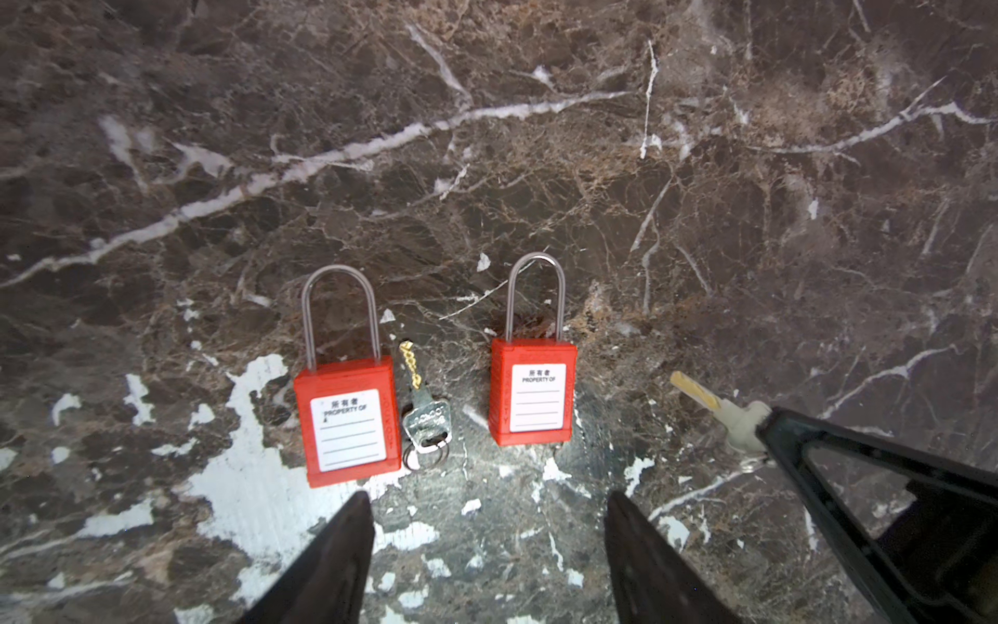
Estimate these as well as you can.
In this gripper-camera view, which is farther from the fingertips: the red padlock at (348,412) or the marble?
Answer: The marble.
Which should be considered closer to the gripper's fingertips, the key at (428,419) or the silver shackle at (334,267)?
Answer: The key.
